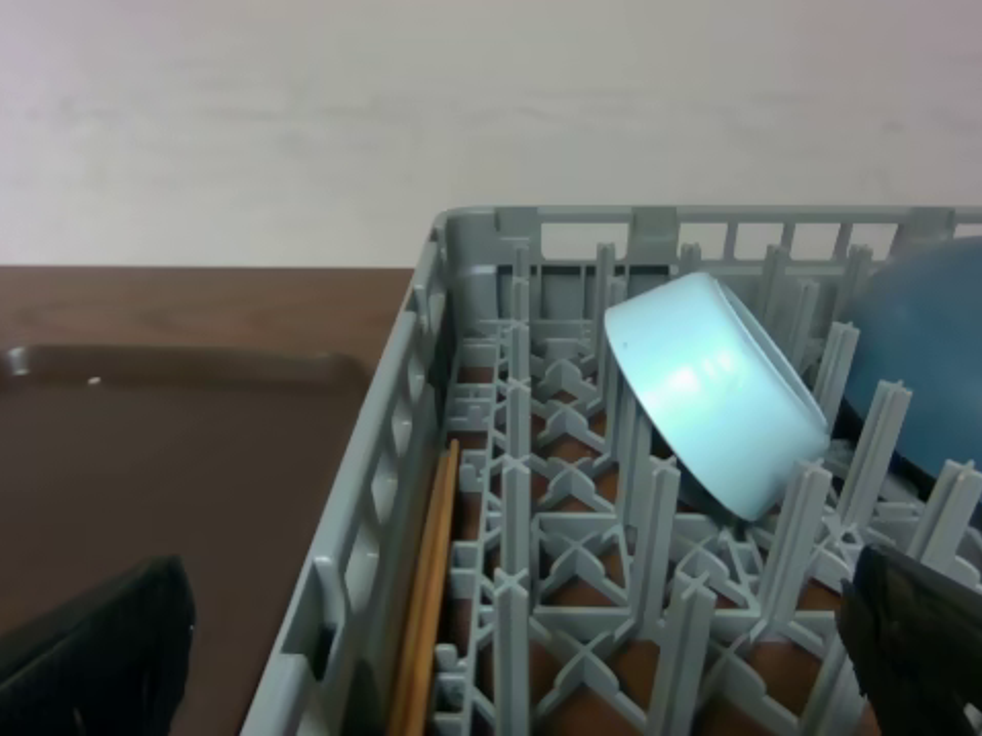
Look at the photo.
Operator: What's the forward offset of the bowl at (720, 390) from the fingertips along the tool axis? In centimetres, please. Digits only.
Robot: 16.6
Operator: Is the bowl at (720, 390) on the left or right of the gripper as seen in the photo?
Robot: right
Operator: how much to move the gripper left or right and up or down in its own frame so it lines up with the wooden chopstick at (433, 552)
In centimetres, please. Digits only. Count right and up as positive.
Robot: -3.3, -12.7
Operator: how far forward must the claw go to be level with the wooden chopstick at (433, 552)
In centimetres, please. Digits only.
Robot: 16.2
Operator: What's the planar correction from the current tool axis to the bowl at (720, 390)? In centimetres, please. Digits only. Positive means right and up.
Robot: 8.5, -4.9
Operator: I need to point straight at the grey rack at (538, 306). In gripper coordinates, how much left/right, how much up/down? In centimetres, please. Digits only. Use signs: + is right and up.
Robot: 2.0, -8.7
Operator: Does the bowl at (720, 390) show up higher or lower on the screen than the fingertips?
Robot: higher
